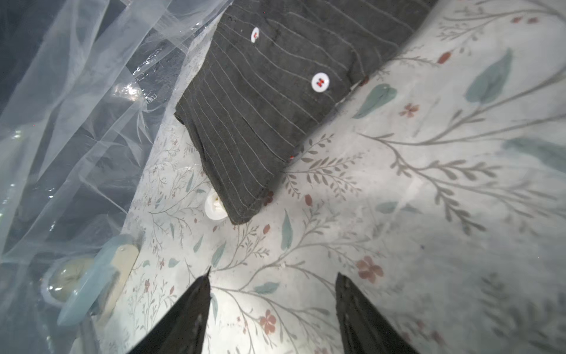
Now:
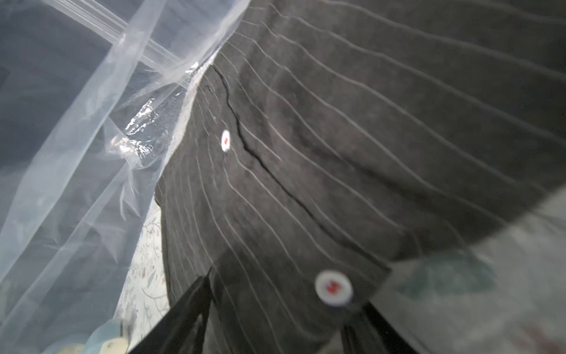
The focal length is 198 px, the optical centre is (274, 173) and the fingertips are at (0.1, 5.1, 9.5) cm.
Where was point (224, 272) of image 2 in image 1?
[255, 105]
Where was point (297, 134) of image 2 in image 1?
[305, 12]
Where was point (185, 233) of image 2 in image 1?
[220, 102]
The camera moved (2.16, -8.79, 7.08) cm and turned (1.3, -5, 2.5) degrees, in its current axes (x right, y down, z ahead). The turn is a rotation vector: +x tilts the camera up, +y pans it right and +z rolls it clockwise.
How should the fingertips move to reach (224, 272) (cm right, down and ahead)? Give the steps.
Same point in image 1: (255, 105)
Lens distortion: small, but non-square pixels can throw off triangulation
Depth by eye ≈ 10.4 cm
Right of the camera ≈ -2.6 cm
Down from the camera ≈ 4.8 cm
Offset = (right, down, depth) − fingertips = (-2.6, 4.8, 10.4) − (0.1, 5.1, 9.5) = (-2.7, -0.3, 0.9) cm
Is that point where the fingertips would close? maybe
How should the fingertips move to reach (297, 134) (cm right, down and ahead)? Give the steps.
Same point in image 1: (305, 12)
Lens distortion: small, but non-square pixels can throw off triangulation
Depth by eye ≈ 8.7 cm
Right of the camera = (x − centre x) × depth / focal length = (297 − 274) × 8.7 / 198 = 1.0 cm
Down from the camera = (y − centre y) × depth / focal length = (134 − 173) × 8.7 / 198 = -1.7 cm
Offset = (right, down, depth) − fingertips = (1.0, -1.7, 8.7) − (0.1, 5.1, 9.5) = (0.9, -6.8, -0.8) cm
Is that point where the fingertips would close? no
